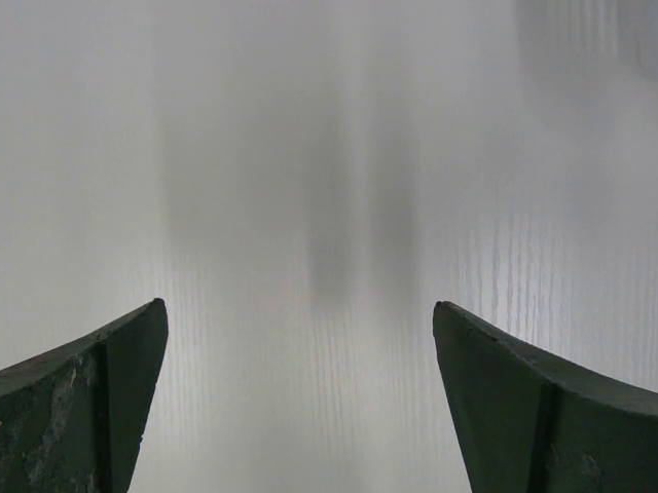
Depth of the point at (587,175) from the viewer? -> about 0.248 metres
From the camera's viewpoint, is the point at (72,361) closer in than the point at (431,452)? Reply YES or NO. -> YES
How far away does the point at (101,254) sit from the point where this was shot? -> about 0.301 metres
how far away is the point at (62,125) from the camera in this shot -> about 0.302 metres
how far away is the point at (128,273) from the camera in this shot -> about 0.298 metres
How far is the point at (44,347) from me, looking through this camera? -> about 0.312 metres
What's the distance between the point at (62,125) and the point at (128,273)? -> about 0.115 metres
